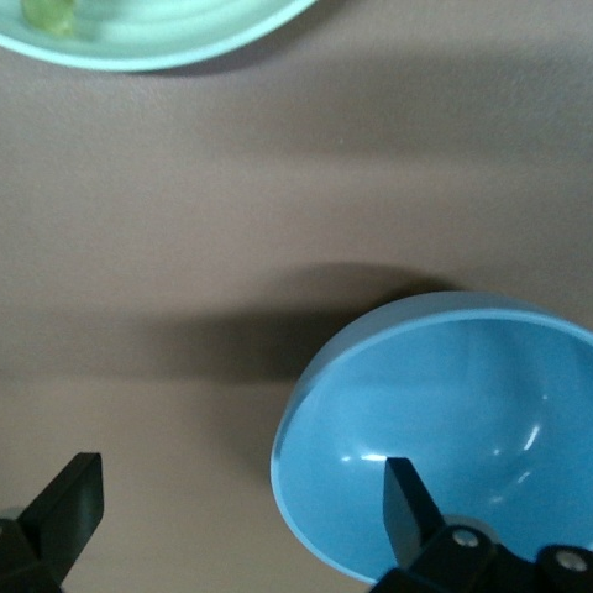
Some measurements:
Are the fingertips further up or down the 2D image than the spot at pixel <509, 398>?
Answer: The fingertips are further down in the 2D image.
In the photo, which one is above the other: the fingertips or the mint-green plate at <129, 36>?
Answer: In the photo, the mint-green plate at <129, 36> is above the fingertips.
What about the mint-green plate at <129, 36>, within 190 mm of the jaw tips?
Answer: Yes.
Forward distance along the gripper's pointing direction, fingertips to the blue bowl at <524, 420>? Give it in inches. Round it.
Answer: Close to 2 in.
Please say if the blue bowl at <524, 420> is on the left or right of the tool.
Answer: The blue bowl at <524, 420>? right.
